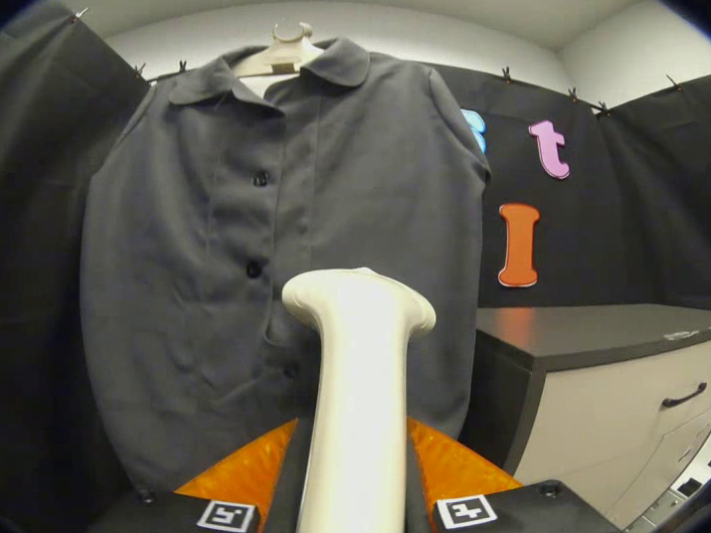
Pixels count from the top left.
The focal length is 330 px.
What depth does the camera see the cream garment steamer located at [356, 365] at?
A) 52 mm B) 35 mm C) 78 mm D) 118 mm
D
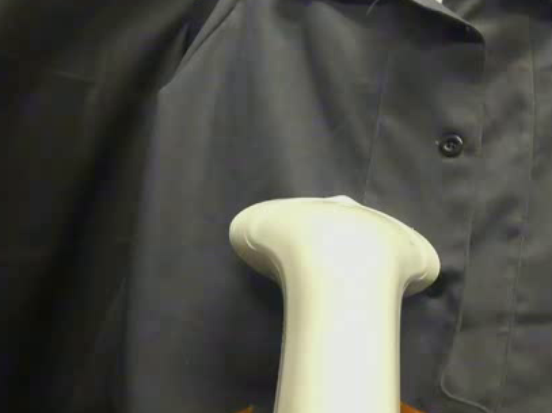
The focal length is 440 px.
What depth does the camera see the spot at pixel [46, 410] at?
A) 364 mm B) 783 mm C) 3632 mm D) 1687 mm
B
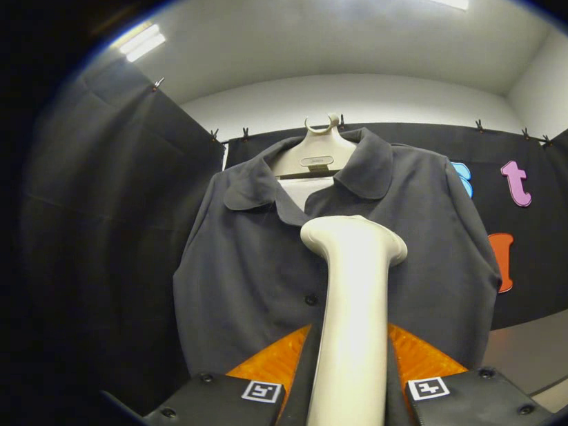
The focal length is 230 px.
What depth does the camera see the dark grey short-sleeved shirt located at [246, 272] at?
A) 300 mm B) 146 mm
A
